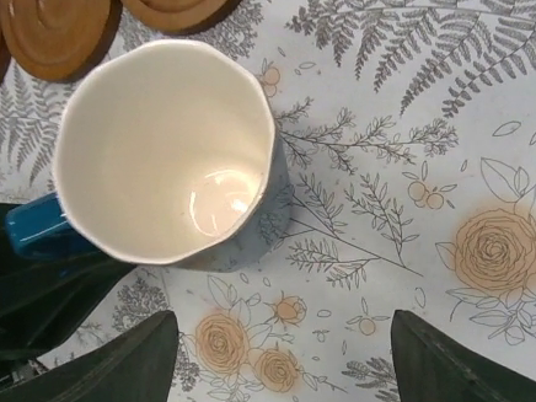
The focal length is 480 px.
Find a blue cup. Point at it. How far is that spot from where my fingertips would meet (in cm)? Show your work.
Where the fingertips would meet: pixel (283, 320), depth ≈ 14.9 cm
Blue cup: pixel (165, 149), depth ≈ 21.4 cm
Ahead = object depth - fingertip depth = 21.4 - 14.9 = 6.5 cm
Right of the fingertips ≈ -5.3 cm
Down from the fingertips ≈ -6.8 cm
Distance = √(ahead² + right² + down²) = √(6.5² + (-5.3)² + (-6.8)²) = 10.8 cm
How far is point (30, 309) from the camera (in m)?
0.23
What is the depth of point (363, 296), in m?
0.26
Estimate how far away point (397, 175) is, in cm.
24.7
